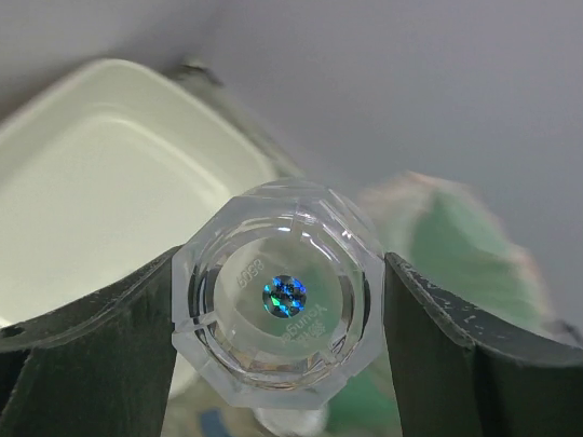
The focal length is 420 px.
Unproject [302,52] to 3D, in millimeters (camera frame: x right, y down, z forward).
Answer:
(17, -251, 632)

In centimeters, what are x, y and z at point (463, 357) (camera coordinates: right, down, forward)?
(2.9, 2.3, 6.9)

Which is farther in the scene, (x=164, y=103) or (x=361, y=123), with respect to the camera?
(x=361, y=123)

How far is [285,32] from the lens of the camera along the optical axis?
629 mm

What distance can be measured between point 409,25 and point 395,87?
8.6 centimetres

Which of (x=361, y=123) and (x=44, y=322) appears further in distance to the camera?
(x=361, y=123)

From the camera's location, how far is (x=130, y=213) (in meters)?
0.521

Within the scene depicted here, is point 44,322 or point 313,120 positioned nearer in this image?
point 44,322

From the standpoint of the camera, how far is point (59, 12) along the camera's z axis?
0.390 meters

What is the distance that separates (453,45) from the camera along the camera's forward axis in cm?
53.0

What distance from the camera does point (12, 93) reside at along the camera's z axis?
436 mm

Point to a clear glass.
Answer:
[274, 265]

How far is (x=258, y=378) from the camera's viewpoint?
13.1 cm

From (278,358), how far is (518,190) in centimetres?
57.0

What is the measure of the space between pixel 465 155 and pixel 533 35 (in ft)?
0.580

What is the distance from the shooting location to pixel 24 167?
1.519 ft

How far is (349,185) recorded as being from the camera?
2.380 feet

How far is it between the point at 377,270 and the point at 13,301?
0.409 m
